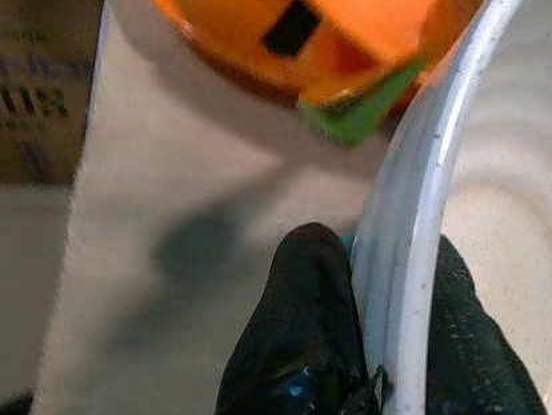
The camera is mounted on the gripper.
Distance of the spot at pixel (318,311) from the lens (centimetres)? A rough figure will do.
about 7 cm
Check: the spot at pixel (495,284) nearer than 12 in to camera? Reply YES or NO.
YES
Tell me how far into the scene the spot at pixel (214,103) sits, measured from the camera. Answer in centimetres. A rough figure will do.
about 20 cm
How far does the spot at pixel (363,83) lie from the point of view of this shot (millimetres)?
about 138 mm
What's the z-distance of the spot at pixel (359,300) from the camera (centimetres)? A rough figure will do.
about 7 cm
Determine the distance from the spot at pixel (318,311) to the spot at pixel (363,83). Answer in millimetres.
about 86 mm
